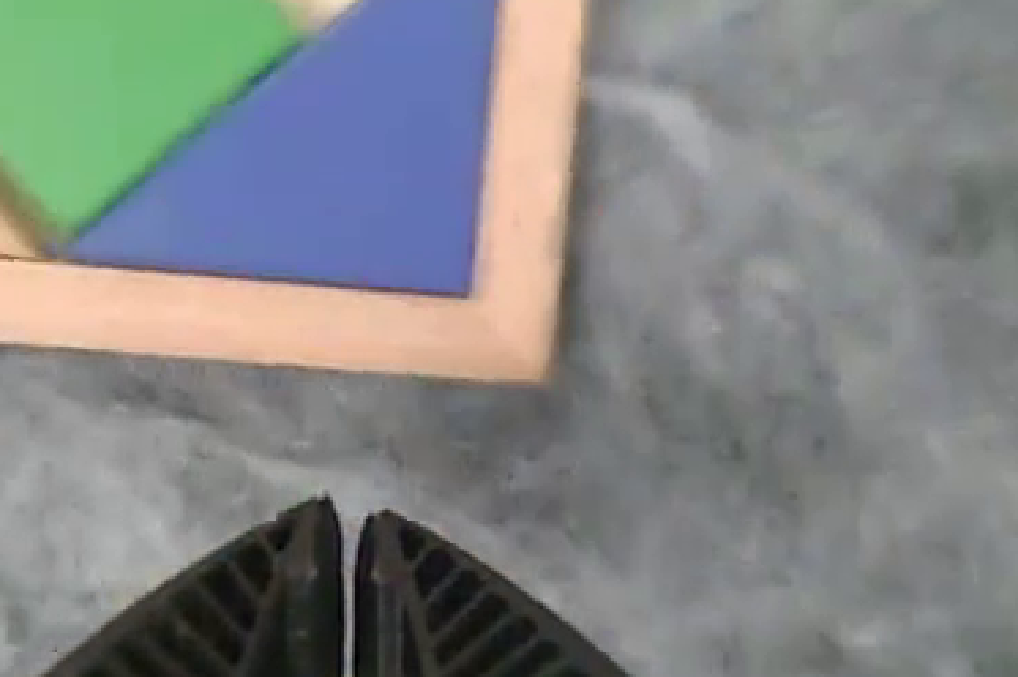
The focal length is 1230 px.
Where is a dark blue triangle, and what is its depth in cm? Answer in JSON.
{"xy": [337, 176], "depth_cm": 14.7}
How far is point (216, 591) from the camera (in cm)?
11.8
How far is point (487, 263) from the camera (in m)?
0.150
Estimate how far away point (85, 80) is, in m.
0.142
